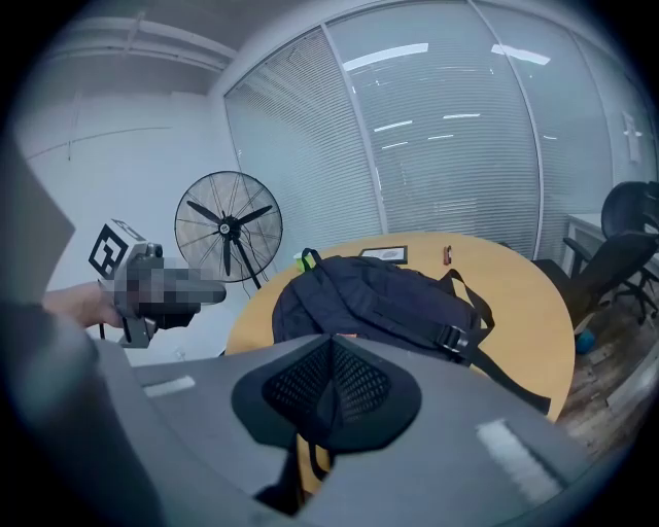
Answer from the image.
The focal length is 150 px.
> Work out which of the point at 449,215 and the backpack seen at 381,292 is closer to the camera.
backpack seen at 381,292
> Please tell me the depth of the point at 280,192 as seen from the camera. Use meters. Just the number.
1.131
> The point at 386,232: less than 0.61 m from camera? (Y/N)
N
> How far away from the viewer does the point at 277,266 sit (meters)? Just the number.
1.492
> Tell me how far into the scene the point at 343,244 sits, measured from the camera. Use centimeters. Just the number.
91.0
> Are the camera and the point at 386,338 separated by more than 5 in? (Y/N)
Y
